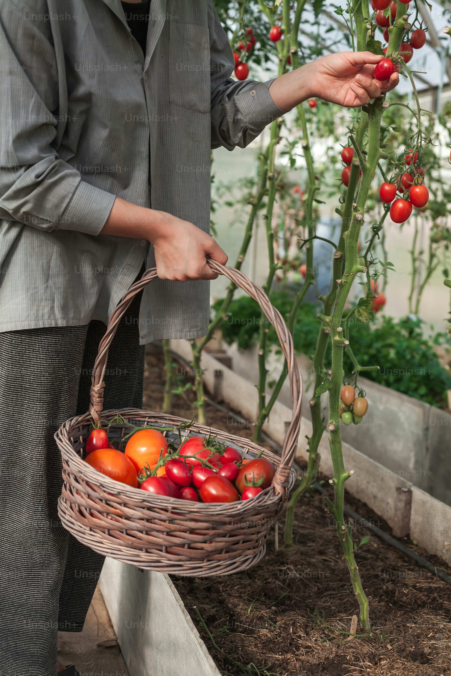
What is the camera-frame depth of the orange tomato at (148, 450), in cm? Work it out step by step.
Opposite edges: (130, 460), (164, 436)
Physical size parallel to the image plane ≈ 7.9 cm
Apparent size = √((164 - 130)² + (460 - 436)²) = 42 px
Focal length ≈ 560 px
Depth = focal length × physical size / apparent size = 560 × 7.9 / 42 = 105.3 cm
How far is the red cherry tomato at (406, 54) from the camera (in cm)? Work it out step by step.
Opposite edges: (406, 42), (406, 63)
Physical size parallel to the image plane ≈ 4.2 cm
Apparent size = 63 - 42 = 21 px
Depth = focal length × physical size / apparent size = 560 × 4.2 / 21 = 112.0 cm
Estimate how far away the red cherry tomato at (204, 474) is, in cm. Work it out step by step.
Opposite edges: (193, 485), (211, 469)
Physical size parallel to the image plane ≈ 4.3 cm
Apparent size = √((211 - 193)² + (485 - 469)²) = 24 px
Depth = focal length × physical size / apparent size = 560 × 4.3 / 24 = 100.3 cm
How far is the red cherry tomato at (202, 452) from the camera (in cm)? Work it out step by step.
Opposite edges: (179, 453), (218, 453)
Physical size parallel to the image plane ≈ 7.6 cm
Apparent size = 218 - 179 = 39 px
Depth = focal length × physical size / apparent size = 560 × 7.6 / 39 = 109.1 cm
